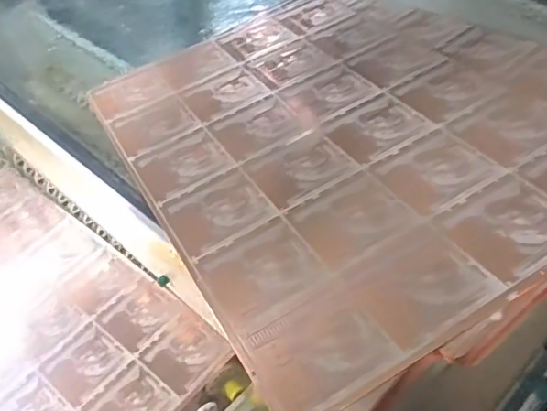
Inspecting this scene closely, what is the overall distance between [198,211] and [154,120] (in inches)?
6.43

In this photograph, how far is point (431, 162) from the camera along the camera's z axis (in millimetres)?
449

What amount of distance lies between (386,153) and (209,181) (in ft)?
0.533

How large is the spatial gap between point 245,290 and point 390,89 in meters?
0.273

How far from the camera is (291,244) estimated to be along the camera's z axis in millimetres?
411

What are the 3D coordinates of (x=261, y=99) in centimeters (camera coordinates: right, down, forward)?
(-1.2, -11.1, 57.0)

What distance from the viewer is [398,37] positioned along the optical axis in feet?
1.963

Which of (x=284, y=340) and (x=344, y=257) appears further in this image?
(x=344, y=257)

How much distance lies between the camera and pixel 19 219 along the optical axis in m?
0.757

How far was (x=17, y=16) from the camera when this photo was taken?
931 millimetres

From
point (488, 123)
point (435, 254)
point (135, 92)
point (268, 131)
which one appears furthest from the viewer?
point (135, 92)

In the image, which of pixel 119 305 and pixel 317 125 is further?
pixel 119 305

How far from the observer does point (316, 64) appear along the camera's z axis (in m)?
0.597

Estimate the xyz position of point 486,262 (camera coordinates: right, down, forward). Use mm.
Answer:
(150, 40, 358)

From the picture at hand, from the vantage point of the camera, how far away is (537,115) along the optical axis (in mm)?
462

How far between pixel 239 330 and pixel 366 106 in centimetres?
27.2

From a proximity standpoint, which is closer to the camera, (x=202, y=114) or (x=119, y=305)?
(x=202, y=114)

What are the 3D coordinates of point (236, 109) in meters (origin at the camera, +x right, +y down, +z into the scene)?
(-0.038, -0.100, 0.565)

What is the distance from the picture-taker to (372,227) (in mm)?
407

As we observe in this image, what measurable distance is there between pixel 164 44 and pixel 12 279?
38.3 centimetres

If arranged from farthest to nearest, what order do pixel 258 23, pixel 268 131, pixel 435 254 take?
1. pixel 258 23
2. pixel 268 131
3. pixel 435 254

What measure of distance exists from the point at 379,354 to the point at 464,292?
7.4 centimetres

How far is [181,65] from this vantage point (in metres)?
0.658
